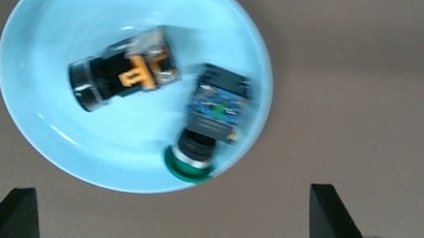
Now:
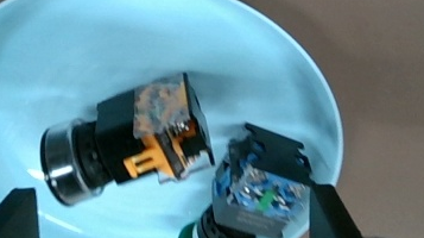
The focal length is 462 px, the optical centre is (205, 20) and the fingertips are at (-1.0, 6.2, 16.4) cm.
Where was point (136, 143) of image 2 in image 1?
[127, 62]
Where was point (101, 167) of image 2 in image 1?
[108, 83]
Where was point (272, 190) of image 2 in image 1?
[223, 103]
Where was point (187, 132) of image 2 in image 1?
[161, 56]
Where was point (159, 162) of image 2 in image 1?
[144, 76]
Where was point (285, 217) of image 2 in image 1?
[233, 123]
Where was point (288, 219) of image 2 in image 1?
[235, 125]
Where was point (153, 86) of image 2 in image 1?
[141, 34]
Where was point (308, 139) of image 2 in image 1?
[249, 73]
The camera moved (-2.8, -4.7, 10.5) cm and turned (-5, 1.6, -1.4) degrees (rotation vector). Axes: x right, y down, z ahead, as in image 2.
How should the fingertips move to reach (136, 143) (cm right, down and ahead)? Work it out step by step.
In image 1: (127, 62)
Lens distortion: small
With the camera's turn undone = (127, 62) rotated by (5, -1.6, 1.4) degrees = (113, 20)
Shift in y = 20 − 143 = -123 px
Pixels from centre = 20 − 20 = 0 px
Depth = (focal length × move down − pixels from centre × move ahead) / shift = (462 × (-4.7) − 0 × 10.5) / (-123) = (-2171.4 − 0) / (-123) = -2171.4 / (-123) = 17.7 cm
Right of the camera = (x − centre x) × depth / focal length = (136 − 205) × 17.7 / 462 = -2.6 cm
Down from the camera = (y − centre y) × depth / focal length = (143 − 20) × 17.7 / 462 = 4.7 cm
From the fingertips = (right, down, depth) − fingertips = (-2.6, 4.7, 17.7) − (-1.0, 6.2, 16.4) = (-1.6, -1.5, 1.3) cm
Between the fingers? maybe
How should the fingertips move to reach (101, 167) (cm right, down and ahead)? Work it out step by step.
In image 1: (108, 83)
Lens distortion: small
With the camera's turn undone = (108, 83) rotated by (5, -1.6, 1.4) degrees = (94, 40)
Shift in y = 40 − 167 = -127 px
Pixels from centre = 40 − 20 = 20 px
Depth = (focal length × move down − pixels from centre × move ahead) / shift = (462 × (-4.7) − 20 × 10.5) / (-127) = (-2171.4 − 210) / (-127) = -2381.4 / (-127) = 18.8 cm
Right of the camera = (x − centre x) × depth / focal length = (101 − 205) × 18.8 / 462 = -4.2 cm
Down from the camera = (y − centre y) × depth / focal length = (167 − 20) × 18.8 / 462 = 6.0 cm
From the fingertips = (right, down, depth) − fingertips = (-4.2, 6.0, 18.8) − (-1.0, 6.2, 16.4) = (-3.2, -0.2, 2.4) cm
Between the fingers? no
